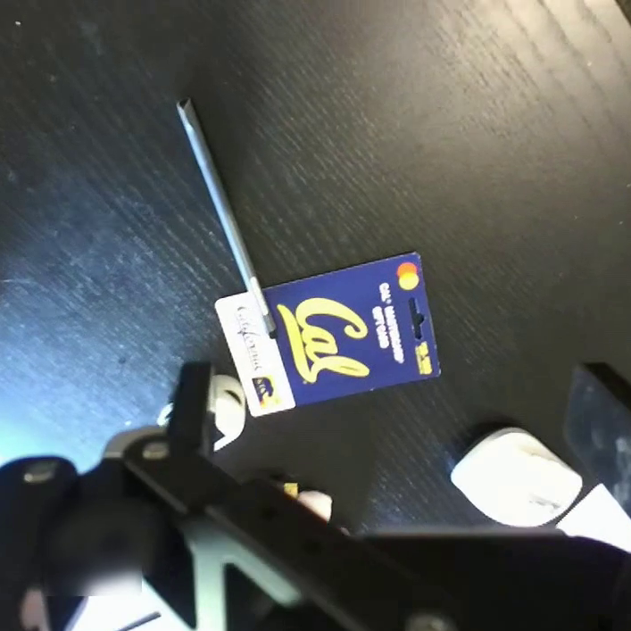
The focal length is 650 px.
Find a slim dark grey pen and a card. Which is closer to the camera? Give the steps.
Slim dark grey pen: pixel (192, 126), depth ≈ 37.8 cm
Card: pixel (354, 344), depth ≈ 44.1 cm
Comparison: 37.8 < 44.1
Answer: slim dark grey pen
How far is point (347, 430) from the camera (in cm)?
47.6
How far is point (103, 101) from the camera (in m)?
0.38
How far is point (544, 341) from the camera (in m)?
0.44
